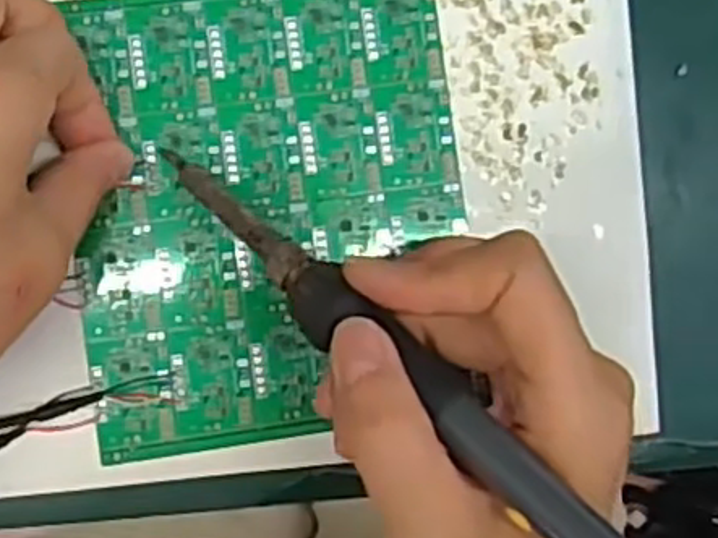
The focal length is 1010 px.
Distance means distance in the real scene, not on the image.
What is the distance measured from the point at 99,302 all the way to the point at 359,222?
0.09m

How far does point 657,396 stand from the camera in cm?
34.0

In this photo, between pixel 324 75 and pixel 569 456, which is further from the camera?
pixel 324 75

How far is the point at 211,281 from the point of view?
0.32 m

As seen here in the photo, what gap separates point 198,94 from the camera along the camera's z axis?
0.32 meters

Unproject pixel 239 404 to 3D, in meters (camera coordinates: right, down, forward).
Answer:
(-0.038, 0.042, 0.320)

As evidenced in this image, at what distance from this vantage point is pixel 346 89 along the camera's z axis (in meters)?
0.32

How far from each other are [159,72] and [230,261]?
0.06 metres

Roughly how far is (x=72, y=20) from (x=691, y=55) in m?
0.20

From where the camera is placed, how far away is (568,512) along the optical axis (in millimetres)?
247

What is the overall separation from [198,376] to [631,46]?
178mm

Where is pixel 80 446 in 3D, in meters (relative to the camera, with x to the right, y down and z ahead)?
(-0.086, 0.055, 0.312)

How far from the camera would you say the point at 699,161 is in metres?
0.34

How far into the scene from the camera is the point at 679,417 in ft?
1.13

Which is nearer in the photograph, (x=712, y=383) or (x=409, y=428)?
(x=409, y=428)

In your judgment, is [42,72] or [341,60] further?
[341,60]

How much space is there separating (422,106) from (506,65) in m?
0.03

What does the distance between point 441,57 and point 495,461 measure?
13.7 centimetres

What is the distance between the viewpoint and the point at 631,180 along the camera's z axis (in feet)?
1.11

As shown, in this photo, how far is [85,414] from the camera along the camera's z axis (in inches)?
12.27

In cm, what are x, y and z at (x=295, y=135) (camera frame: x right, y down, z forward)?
(-2.0, -4.3, 32.1)
